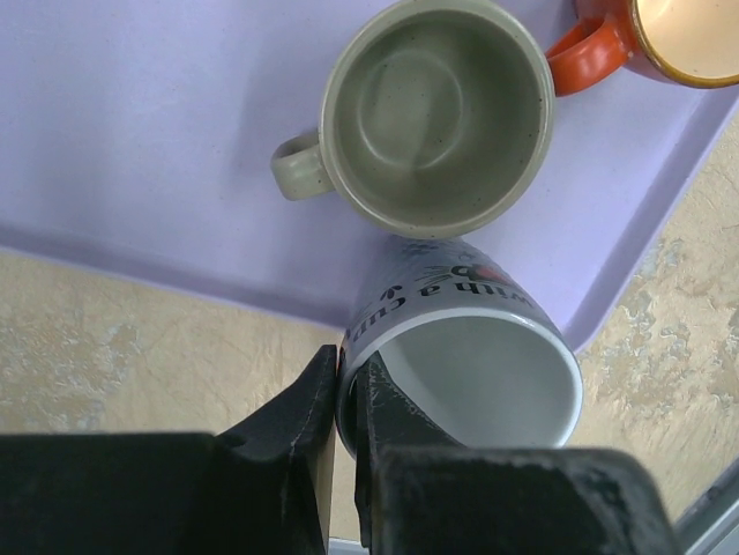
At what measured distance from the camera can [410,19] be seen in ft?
0.38

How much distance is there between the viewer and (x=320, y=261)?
198mm

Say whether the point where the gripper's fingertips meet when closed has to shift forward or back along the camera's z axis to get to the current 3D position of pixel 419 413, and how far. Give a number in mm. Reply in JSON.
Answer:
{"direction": "back", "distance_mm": 58}

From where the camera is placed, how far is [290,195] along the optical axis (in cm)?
14.1

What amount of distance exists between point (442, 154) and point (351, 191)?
59 millimetres

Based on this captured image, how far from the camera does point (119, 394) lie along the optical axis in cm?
22.1

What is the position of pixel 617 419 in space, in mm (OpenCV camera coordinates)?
(144, 82, 265)

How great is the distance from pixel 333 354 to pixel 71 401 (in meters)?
0.17

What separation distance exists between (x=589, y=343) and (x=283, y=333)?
0.15 meters

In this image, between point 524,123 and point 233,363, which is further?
point 233,363

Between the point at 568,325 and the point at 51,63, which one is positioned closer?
the point at 51,63

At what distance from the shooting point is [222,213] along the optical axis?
18.5 cm

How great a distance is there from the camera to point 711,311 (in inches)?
9.26

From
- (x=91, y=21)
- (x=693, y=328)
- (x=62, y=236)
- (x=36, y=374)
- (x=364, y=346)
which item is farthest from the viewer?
(x=693, y=328)

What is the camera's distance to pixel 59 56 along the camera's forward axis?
6.09 inches

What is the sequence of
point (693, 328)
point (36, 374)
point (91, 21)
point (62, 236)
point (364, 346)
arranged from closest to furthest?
point (364, 346)
point (91, 21)
point (62, 236)
point (36, 374)
point (693, 328)

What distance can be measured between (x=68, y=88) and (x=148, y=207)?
48mm

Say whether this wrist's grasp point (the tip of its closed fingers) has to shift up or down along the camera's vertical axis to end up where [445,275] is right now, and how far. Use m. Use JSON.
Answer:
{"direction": "up", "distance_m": 0.026}

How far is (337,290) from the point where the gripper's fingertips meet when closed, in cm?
6.1

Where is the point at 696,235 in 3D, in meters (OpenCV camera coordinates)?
(0.155, -0.022, 0.214)

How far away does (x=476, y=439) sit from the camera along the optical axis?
15.1 centimetres

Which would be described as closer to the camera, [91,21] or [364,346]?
[364,346]

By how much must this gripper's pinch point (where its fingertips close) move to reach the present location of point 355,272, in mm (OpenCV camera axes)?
(-1, -29, 54)

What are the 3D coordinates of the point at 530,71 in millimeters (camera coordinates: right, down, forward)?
(43, -58, 124)

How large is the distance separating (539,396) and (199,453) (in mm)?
129

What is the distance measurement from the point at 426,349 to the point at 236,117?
0.12m

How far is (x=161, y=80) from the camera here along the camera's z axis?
0.529ft
